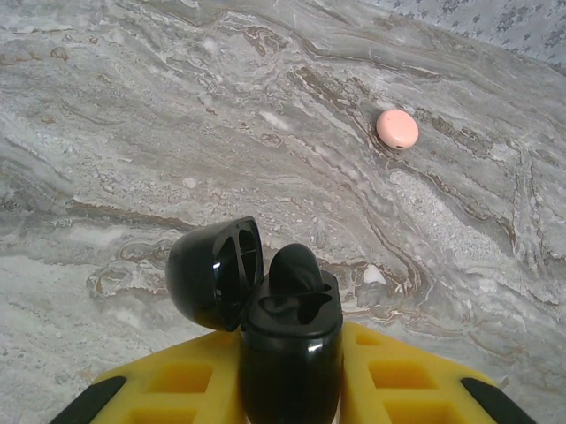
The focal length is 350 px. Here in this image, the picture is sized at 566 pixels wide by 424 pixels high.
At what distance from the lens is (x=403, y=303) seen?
30.9 centimetres

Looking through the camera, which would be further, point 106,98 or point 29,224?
point 106,98

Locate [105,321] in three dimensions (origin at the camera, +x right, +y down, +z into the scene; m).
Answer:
(-0.121, 0.072, 0.229)

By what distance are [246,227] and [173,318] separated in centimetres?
18.2

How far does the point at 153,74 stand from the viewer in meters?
0.330

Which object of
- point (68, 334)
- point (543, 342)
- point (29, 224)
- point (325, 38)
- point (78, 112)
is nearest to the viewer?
point (68, 334)

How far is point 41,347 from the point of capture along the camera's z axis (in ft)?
0.694

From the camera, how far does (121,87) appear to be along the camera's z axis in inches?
12.26

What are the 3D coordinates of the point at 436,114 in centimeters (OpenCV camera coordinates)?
(19.3, -12.8, 44.8)

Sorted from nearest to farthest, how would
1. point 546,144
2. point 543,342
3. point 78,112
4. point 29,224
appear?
point 29,224 < point 78,112 < point 543,342 < point 546,144

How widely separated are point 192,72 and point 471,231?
0.338 meters

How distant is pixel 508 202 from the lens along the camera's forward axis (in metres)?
0.417

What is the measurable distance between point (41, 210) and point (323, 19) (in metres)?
0.401

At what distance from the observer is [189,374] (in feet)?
0.220

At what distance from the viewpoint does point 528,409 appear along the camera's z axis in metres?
0.302

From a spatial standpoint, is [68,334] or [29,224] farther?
[29,224]

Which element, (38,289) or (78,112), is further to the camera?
(78,112)

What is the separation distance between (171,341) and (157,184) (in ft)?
0.405

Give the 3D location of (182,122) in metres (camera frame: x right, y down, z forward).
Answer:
(-0.096, -0.083, 0.317)

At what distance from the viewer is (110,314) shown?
0.232 m

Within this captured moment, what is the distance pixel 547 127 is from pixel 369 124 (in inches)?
13.12

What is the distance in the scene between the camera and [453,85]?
49.1 cm

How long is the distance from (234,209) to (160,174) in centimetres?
6.8
